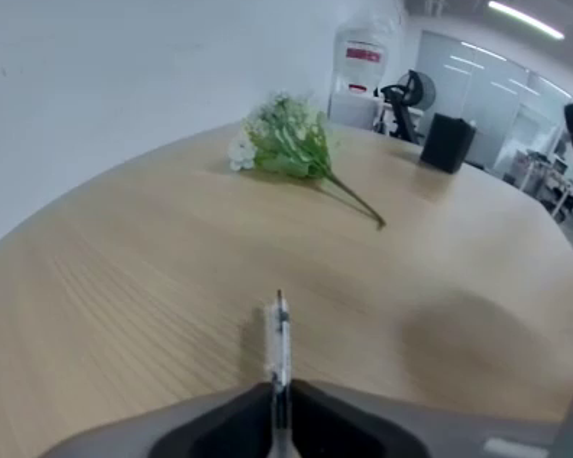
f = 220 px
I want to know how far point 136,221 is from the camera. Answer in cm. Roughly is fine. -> That's 24 centimetres.
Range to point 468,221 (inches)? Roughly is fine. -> Approximately 11 inches.
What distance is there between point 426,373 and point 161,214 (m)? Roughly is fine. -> They're about 0.31 metres apart.
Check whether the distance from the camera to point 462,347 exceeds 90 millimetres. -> Yes
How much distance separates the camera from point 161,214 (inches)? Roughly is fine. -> Looks like 10 inches.
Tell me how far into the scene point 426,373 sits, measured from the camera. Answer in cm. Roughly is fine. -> 12 centimetres or so.
